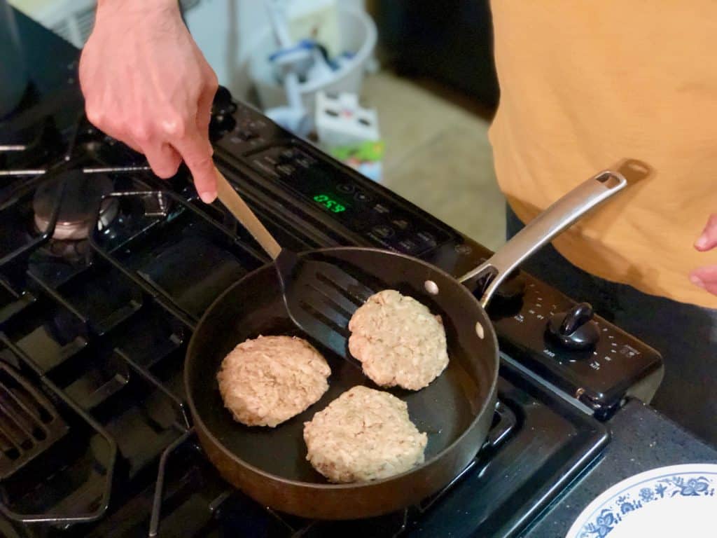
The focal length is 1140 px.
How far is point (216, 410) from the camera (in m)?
1.005
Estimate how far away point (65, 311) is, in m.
1.076
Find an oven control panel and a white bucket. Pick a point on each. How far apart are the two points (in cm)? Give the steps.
Oven control panel: pixel (420, 235), depth ≈ 111.2 cm
White bucket: pixel (337, 80), depth ≈ 224.7 cm
Difference in the image plane ≈ 35.4 cm
Depth difference = 224.7 - 111.2 = 113.5 cm
Straight-line distance = √(difference in the image plane² + depth difference²) = √(35.4² + 113.5²) = 118.9 cm
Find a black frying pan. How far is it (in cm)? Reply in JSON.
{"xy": [428, 408], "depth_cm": 100.7}
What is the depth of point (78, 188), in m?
1.141
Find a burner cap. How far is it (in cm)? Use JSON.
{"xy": [73, 204], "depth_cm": 113.2}
